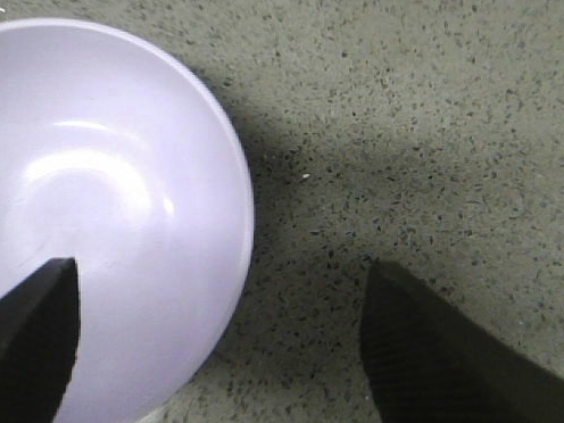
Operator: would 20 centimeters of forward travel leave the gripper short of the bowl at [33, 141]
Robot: No.
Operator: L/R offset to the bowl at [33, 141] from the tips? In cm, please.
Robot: Left: 7.5 centimeters.
